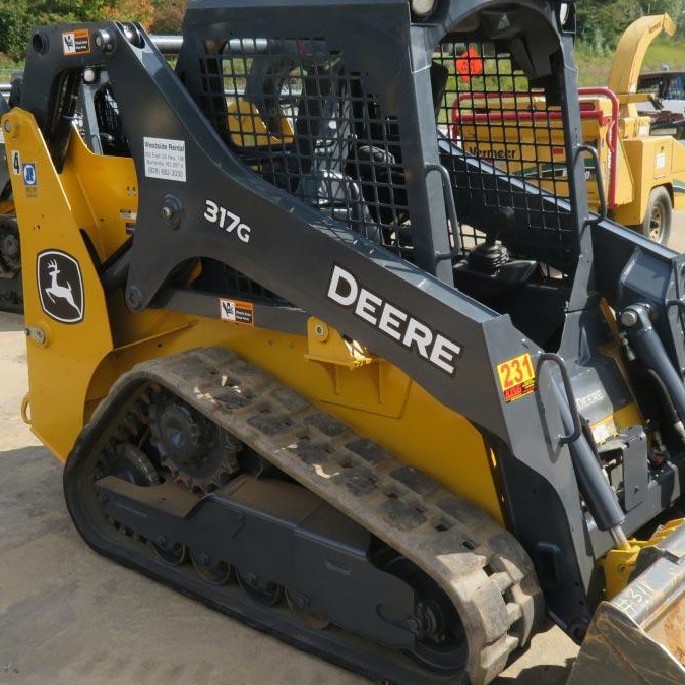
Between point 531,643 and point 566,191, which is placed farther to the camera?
point 566,191

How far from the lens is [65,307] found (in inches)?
167

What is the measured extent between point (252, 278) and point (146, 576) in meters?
1.44

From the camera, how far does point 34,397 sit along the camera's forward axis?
4.56 m

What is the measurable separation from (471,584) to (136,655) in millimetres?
1383

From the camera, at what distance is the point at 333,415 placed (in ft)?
12.0

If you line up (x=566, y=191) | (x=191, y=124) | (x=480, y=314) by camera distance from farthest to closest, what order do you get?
(x=566, y=191)
(x=191, y=124)
(x=480, y=314)

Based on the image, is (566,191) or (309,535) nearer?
(309,535)

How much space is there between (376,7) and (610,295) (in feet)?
5.21

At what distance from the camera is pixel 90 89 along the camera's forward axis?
232 inches

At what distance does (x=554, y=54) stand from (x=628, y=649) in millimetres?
2268

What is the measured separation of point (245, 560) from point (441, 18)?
2008mm

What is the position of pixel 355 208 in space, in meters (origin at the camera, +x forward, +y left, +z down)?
(3.51, -0.04, -0.47)

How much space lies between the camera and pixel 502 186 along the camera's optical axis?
13.7ft

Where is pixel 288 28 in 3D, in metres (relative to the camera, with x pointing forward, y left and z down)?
(3.33, 0.18, -1.05)

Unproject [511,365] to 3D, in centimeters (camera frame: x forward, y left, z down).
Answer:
(294, -50, 7)

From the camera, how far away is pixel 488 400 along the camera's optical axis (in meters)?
2.90

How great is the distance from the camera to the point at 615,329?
13.1ft

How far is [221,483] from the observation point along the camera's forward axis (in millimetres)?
3777

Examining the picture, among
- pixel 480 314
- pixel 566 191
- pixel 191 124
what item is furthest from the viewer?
pixel 566 191

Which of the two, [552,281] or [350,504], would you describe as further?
[552,281]

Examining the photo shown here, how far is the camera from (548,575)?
324 centimetres

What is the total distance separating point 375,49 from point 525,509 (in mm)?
1526
